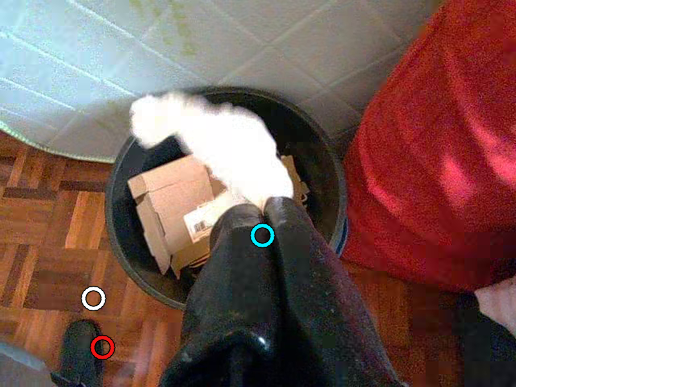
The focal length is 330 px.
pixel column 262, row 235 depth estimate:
0.072 m
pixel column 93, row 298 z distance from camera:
0.657 m
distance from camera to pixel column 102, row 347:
0.626 m
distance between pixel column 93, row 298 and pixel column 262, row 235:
0.704 m
